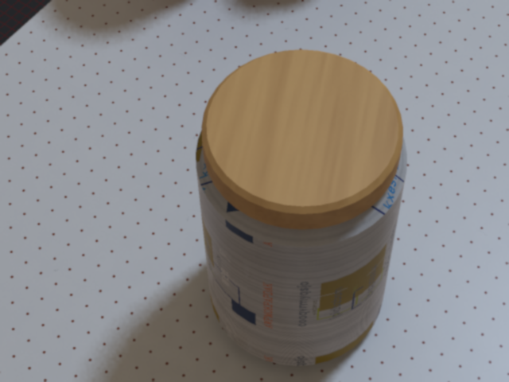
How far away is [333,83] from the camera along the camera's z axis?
0.422m

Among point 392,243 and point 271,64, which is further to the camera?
point 392,243

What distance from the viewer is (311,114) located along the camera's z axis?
41.5 centimetres

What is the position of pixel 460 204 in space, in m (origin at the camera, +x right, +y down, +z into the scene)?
(0.103, 0.007, 0.551)

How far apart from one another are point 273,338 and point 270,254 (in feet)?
0.246

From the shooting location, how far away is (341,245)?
41.1 centimetres

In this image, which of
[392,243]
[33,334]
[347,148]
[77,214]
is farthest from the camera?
[77,214]

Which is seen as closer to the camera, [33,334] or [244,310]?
[244,310]

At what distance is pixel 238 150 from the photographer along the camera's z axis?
406 millimetres

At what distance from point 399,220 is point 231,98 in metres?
0.159

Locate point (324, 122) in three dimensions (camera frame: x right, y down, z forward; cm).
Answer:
(2.6, -2.6, 41.3)

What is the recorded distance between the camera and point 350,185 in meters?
0.397

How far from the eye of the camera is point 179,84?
1.951 ft

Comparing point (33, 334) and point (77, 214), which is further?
point (77, 214)

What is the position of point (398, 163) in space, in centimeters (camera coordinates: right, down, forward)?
(5.5, -1.0, 41.7)

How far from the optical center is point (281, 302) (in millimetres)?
447

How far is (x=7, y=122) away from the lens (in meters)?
0.583

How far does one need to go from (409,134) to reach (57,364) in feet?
0.706

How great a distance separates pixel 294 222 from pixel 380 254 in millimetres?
59

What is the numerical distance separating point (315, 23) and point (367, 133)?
21.9 cm

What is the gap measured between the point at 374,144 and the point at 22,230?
0.216 meters

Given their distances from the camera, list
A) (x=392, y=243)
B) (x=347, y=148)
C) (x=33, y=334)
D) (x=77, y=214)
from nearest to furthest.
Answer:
1. (x=347, y=148)
2. (x=392, y=243)
3. (x=33, y=334)
4. (x=77, y=214)

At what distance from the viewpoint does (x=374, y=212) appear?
0.411m
